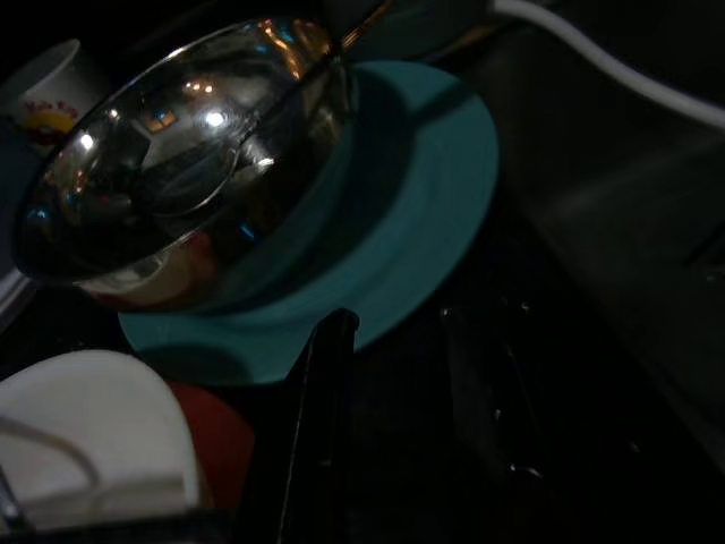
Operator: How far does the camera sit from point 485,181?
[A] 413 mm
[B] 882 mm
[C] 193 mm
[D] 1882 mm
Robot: [C] 193 mm
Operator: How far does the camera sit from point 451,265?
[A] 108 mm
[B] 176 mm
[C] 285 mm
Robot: [B] 176 mm
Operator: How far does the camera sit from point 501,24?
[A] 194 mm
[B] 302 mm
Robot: [B] 302 mm
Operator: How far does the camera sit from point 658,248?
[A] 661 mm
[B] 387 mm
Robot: [B] 387 mm
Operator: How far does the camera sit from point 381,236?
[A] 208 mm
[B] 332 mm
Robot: [A] 208 mm
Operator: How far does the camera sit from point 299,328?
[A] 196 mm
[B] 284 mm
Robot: [A] 196 mm
